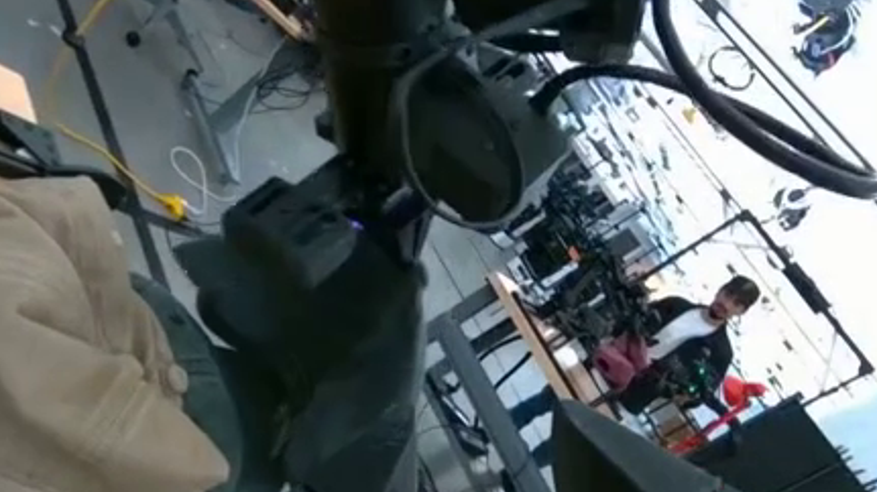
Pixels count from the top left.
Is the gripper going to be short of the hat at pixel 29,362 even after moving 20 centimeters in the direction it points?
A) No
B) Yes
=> A
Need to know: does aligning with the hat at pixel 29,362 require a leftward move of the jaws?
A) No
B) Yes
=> B
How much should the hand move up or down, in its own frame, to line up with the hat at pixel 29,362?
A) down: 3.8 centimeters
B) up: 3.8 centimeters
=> A
